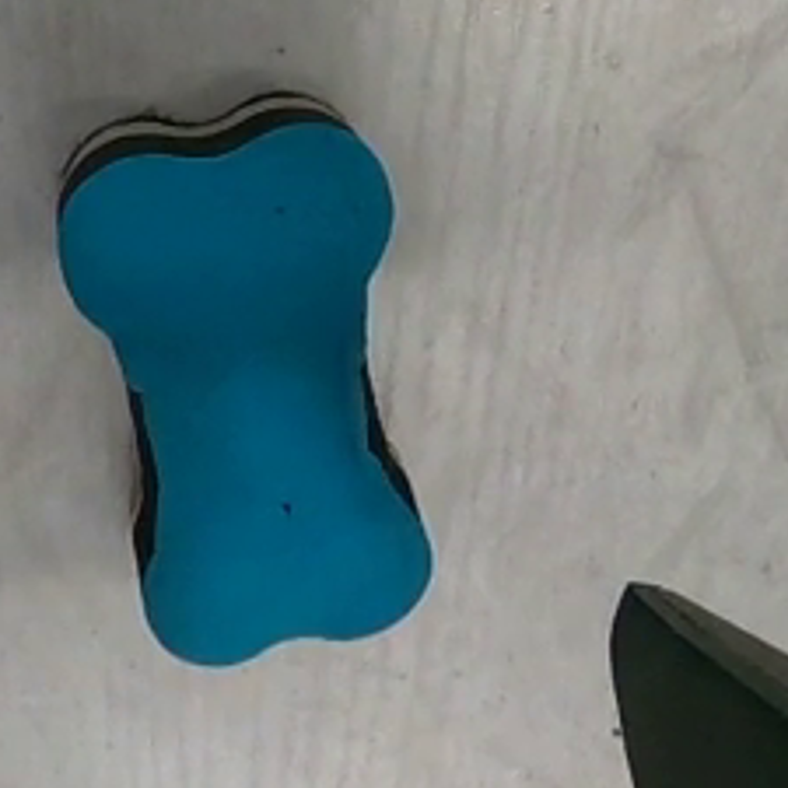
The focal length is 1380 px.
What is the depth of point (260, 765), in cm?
22.5
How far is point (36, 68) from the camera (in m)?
0.17
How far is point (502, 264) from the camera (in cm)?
18.7
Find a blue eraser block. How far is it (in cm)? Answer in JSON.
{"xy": [225, 243], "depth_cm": 16.1}
